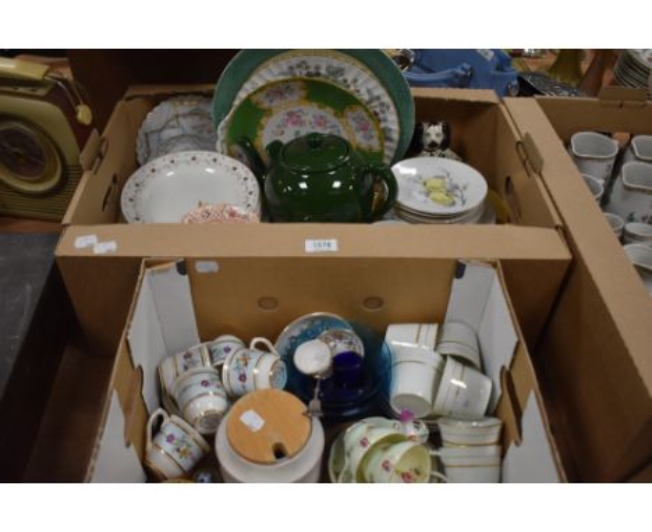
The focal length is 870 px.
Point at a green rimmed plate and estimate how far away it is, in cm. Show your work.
Position in the image: (360, 56)
Edges: (220, 75), (411, 95)
Apparent size = √((411 - 220)² + (95 - 75)²) = 192 px
Physical size ≈ 26.5 cm
Depth = focal length · physical size / apparent size = 870 · 26.5 / 192 = 120.1 cm
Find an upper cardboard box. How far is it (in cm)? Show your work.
Position in the image: (283, 240)
Edges: (66, 231), (550, 202)
Apparent size = √((550 - 66)² + (231 - 202)²) = 485 px
Physical size ≈ 58.4 cm
Depth = focal length · physical size / apparent size = 870 · 58.4 / 485 = 104.8 cm
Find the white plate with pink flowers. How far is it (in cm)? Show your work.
Position in the image: (187, 187)
Edges: (121, 195), (255, 178)
Apparent size = √((255 - 121)² + (195 - 178)²) = 135 px
Physical size ≈ 18.5 cm
Depth = focal length · physical size / apparent size = 870 · 18.5 / 135 = 119.2 cm
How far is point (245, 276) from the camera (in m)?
1.018
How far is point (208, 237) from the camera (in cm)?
102.1
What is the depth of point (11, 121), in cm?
116.0
